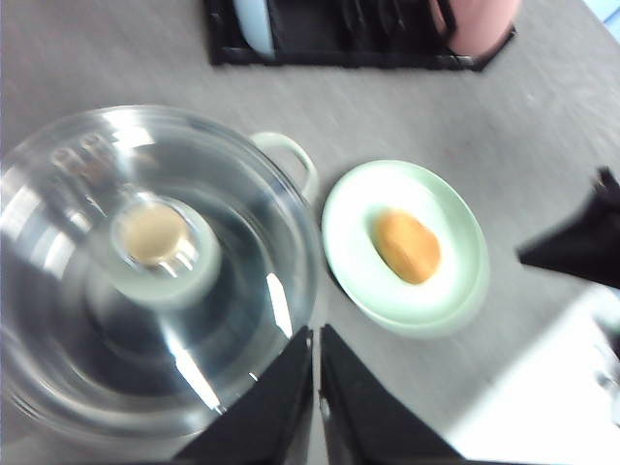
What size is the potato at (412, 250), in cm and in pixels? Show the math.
True span ≈ 8.9 cm
Edges: (379, 217), (434, 272)
Span in pixels = sqrt((434 - 379)^2 + (272 - 217)^2) = 78 px
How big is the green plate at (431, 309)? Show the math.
True span ≈ 22.9 cm
Edges: (345, 175), (466, 320)
Span in pixels = sqrt((466 - 345)^2 + (320 - 175)^2) = 189 px
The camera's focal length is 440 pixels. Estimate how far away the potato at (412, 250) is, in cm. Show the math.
Depth = focal length * true span / span in pixels = 440 * 8.9 / 78 = 50.2 cm
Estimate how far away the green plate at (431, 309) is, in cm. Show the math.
Depth = focal length * true span / span in pixels = 440 * 22.9 / 189 = 53.3 cm
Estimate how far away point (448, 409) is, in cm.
48.8
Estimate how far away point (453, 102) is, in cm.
64.9
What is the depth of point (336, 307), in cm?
49.5
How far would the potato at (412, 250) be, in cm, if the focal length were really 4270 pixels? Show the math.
Depth = focal length * true span / span in pixels = 4270 * 8.9 / 78 = 487.2 cm
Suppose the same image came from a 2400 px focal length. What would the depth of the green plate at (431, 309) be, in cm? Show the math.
Depth = focal length * true span / span in pixels = 2400 * 22.9 / 189 = 290.8 cm
